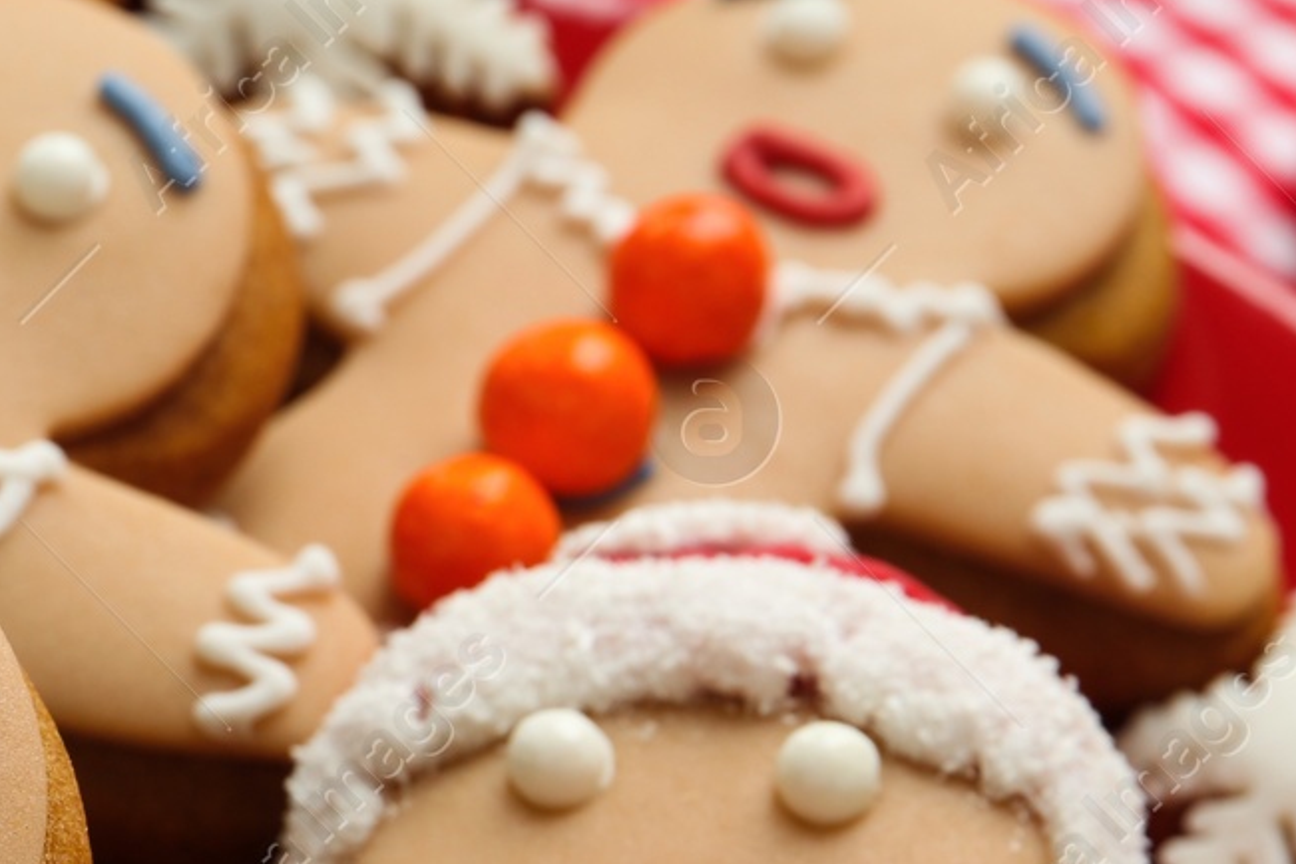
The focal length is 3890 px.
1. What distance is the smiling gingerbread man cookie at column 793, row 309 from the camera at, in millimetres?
It's 266 millimetres away.
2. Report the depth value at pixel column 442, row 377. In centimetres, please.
26.6 centimetres from the camera.
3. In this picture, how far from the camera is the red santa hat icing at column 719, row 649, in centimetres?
Estimated at 23.0 centimetres.
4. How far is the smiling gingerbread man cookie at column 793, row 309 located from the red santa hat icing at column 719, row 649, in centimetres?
I get 4.5 centimetres.
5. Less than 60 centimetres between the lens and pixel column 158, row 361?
Yes
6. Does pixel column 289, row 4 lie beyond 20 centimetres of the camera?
Yes
